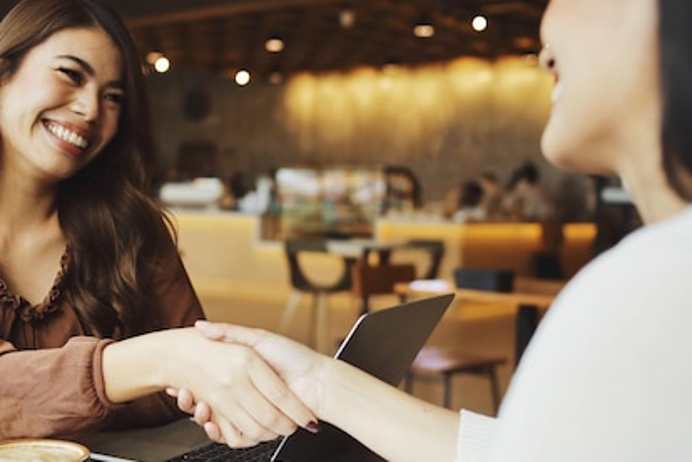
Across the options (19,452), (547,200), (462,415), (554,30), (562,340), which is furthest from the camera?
(547,200)

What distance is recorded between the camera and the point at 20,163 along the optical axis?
174 centimetres

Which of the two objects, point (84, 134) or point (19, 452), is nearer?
point (19, 452)

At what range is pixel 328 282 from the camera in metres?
10.3

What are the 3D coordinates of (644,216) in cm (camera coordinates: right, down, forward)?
(26, -1, 82)

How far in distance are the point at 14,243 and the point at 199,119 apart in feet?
54.6

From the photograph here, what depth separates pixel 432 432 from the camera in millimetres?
1176

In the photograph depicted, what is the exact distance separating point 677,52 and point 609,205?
11.9 m

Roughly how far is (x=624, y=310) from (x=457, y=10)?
1044cm

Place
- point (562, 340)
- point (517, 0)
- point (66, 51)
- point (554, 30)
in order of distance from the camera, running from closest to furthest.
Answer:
point (562, 340) < point (554, 30) < point (66, 51) < point (517, 0)

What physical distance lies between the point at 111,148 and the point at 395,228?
8.45 m

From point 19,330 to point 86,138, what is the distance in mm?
377

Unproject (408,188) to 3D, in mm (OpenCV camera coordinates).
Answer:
(907, -619, 13442)

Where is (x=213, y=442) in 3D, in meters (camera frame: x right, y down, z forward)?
(-0.20, 0.32, 1.37)

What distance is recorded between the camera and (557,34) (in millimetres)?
756

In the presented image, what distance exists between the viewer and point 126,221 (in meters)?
1.88

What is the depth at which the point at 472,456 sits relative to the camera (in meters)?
1.14

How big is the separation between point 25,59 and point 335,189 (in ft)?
37.7

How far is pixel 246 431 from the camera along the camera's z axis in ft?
3.93

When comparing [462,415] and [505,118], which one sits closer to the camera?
[462,415]

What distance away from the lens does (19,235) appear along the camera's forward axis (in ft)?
5.79

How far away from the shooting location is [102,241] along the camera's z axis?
6.09ft

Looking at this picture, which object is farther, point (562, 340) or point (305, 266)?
point (305, 266)
